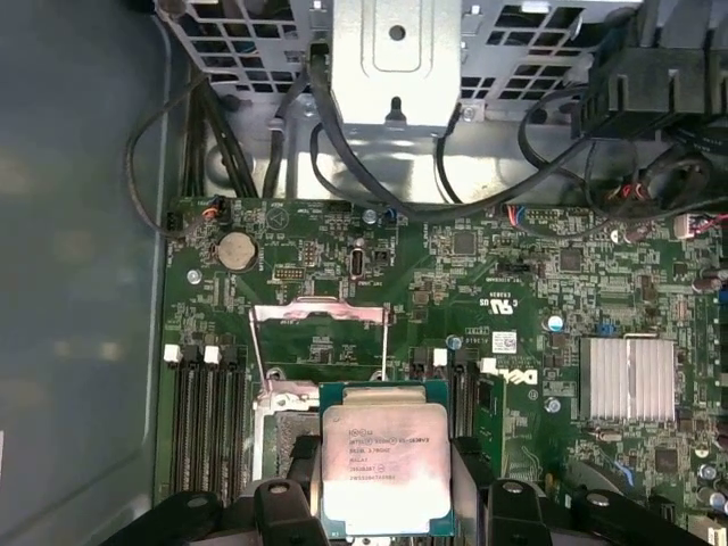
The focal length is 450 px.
Input: I'd like to know the width of the finned silver heatsink at (626,378).
Options: 8.6 cm | 4.9 cm
Output: 4.9 cm
Input: What's the range from the camera to the finned silver heatsink at (626,378)?
Options: 23.0 cm | 14.1 cm | 37.7 cm
Output: 23.0 cm
Input: In the actual world, the cpu cover at (319,309) is how far from the finned silver heatsink at (626,378)?
Options: 16.3 cm | 35.7 cm
Output: 16.3 cm
